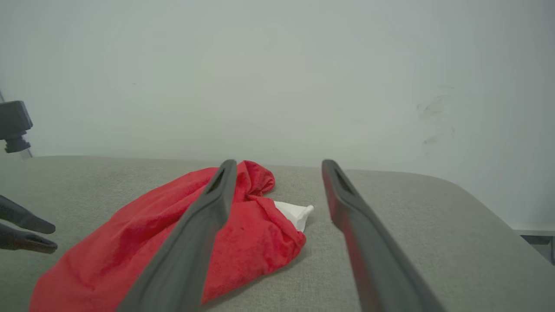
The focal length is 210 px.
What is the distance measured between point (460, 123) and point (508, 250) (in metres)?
0.399

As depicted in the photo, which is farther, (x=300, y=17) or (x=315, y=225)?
(x=300, y=17)

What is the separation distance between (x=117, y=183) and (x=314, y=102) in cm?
48.1

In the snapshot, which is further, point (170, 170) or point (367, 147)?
point (367, 147)

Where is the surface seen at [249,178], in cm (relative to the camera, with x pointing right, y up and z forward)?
(-3.9, -3.6, 30.9)

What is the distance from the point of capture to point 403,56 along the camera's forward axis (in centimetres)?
50.2

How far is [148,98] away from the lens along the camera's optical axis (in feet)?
2.028

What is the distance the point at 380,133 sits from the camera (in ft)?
1.914

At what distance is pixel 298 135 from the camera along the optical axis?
612 millimetres

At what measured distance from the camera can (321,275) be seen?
0.227m

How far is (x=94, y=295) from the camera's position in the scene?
158 mm

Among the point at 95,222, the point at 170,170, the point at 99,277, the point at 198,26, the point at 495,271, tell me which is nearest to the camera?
the point at 99,277

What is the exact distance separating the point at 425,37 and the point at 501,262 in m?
0.479

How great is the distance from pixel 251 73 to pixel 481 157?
0.691 meters

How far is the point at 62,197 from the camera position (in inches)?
13.37

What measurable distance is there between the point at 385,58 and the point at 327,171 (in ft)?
1.762

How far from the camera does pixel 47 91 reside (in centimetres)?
64.5

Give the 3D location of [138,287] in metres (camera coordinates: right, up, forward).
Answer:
(-0.036, -0.035, 0.054)

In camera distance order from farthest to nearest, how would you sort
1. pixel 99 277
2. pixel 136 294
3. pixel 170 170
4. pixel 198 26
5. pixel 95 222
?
pixel 198 26 → pixel 170 170 → pixel 95 222 → pixel 99 277 → pixel 136 294

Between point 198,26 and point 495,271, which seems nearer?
point 495,271

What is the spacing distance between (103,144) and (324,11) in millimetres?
798

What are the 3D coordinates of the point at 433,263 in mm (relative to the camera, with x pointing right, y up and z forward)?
(187, -130, 241)

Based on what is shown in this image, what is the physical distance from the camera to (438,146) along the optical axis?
22.82 inches
